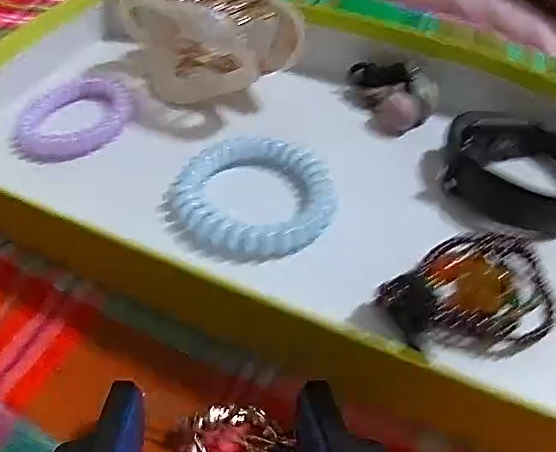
From the viewpoint of this photo, point 119,372 is 5.4 inches away.
The vector from point 230,197 to point 513,256 has a length of 3.8 inches.
Point 230,197 has a depth from the camera of 7.2 inches.
The nearer to the camera, of point 513,256 and point 293,372, is point 293,372.
In this photo, of point 265,15 and point 116,440, the more distant one is point 265,15.
The direct distance between point 90,231 and point 119,372 works out to 1.6 inches.
